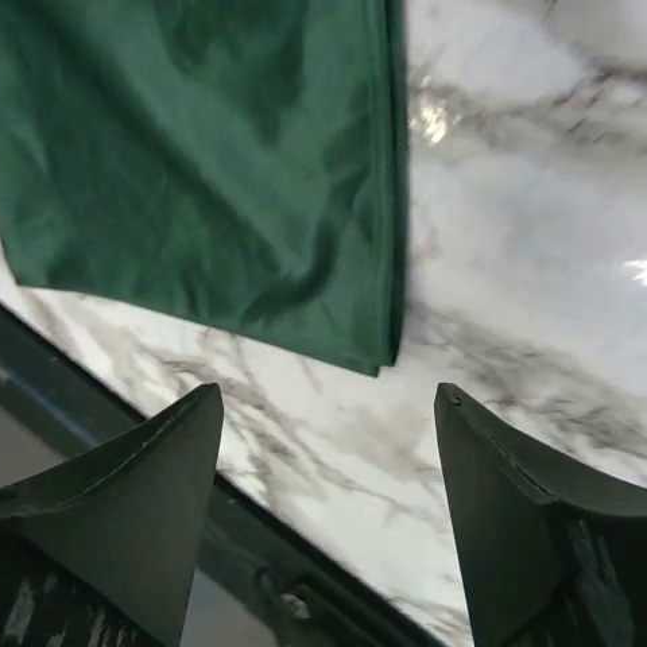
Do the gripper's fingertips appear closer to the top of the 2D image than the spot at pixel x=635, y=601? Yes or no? yes
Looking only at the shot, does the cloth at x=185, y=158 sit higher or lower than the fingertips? higher
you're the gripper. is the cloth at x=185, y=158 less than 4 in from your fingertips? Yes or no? no
